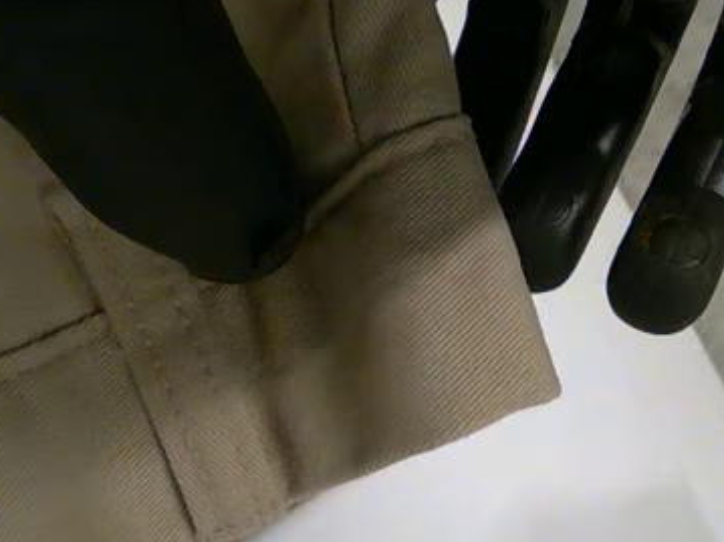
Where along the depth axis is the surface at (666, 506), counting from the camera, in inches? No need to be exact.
The camera is 15 in from the surface at (666, 506).
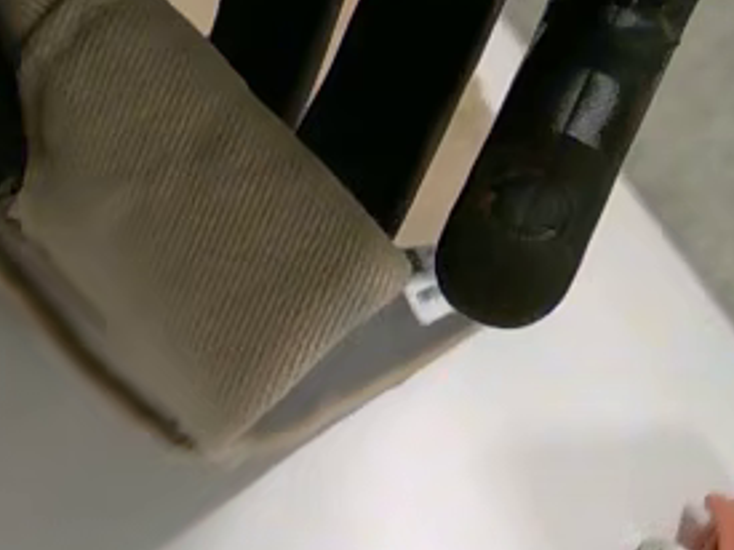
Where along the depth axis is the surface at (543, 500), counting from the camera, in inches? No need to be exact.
The camera is 14 in from the surface at (543, 500).
